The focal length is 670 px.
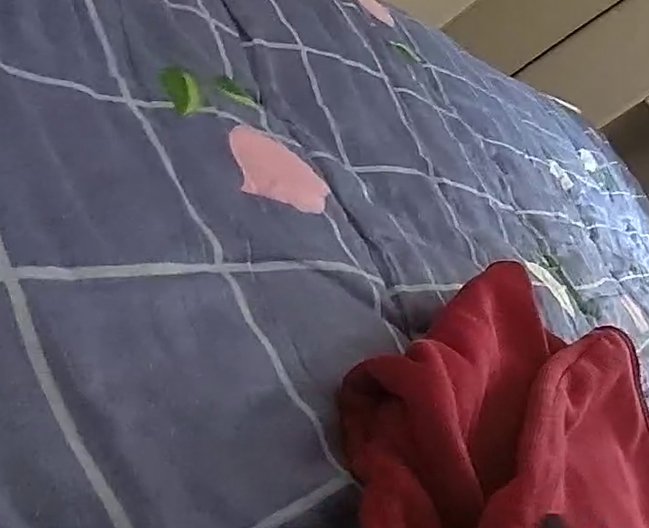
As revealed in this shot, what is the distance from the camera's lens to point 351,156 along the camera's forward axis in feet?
0.977

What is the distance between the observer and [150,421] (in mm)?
140

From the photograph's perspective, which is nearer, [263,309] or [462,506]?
[462,506]

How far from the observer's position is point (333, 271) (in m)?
0.232

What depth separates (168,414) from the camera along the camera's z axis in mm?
144

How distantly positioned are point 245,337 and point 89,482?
0.068 m

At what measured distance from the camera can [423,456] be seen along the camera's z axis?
163mm

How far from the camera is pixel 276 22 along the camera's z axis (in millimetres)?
320

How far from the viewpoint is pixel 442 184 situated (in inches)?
14.33

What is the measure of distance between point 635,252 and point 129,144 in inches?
27.48

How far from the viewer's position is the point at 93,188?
170 mm

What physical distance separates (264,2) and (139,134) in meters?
0.159

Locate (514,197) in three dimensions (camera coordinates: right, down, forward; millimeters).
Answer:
(131, -49, 461)

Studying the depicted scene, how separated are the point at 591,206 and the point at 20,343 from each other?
2.157 ft

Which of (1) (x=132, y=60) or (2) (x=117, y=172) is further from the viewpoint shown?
(1) (x=132, y=60)

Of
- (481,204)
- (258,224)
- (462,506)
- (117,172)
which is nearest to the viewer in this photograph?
(462,506)

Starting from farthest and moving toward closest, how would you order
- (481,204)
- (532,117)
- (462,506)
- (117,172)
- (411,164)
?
1. (532,117)
2. (481,204)
3. (411,164)
4. (117,172)
5. (462,506)

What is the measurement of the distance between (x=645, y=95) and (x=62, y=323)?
6.062 ft

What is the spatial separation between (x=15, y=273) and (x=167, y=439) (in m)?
0.049

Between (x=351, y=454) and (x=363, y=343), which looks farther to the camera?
(x=363, y=343)

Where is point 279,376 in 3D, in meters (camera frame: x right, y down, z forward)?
(-0.012, 0.030, 0.179)

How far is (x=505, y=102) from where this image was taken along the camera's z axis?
2.097ft

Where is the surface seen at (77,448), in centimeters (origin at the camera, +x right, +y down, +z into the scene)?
(-4.9, 3.4, 12.2)
